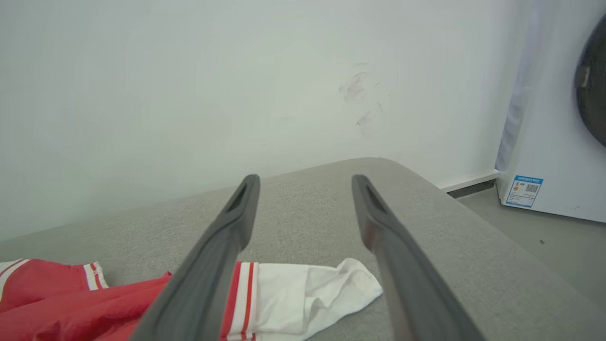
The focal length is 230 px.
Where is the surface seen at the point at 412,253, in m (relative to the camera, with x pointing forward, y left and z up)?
(0.069, -0.033, -0.026)

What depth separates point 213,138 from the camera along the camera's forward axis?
57.2 centimetres

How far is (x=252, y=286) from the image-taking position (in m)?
0.22

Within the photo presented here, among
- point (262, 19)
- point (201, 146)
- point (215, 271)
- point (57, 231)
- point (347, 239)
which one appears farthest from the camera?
point (201, 146)

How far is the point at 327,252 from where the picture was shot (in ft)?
0.88

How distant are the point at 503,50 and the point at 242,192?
898mm

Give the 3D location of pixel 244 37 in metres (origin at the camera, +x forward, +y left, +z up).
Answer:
(0.499, 0.126, 0.286)

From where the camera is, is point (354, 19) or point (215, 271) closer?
point (215, 271)

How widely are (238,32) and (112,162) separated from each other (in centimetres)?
42.4

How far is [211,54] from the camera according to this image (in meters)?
0.50

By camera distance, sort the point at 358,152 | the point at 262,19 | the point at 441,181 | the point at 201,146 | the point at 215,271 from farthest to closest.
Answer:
the point at 441,181 → the point at 358,152 → the point at 201,146 → the point at 262,19 → the point at 215,271

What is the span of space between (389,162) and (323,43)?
317mm

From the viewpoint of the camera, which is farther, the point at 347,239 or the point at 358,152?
the point at 358,152

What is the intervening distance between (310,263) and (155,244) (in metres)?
0.22

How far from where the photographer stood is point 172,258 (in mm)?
282

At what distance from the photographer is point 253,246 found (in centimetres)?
28.7

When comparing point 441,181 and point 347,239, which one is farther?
point 441,181

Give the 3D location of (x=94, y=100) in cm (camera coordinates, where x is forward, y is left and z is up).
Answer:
(48.2, 44.8, 14.7)

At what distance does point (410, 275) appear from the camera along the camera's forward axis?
64 mm

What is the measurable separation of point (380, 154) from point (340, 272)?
529mm

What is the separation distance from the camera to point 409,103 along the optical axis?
0.65 meters

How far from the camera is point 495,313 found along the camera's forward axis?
0.633 ft

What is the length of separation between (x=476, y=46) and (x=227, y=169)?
0.76 m
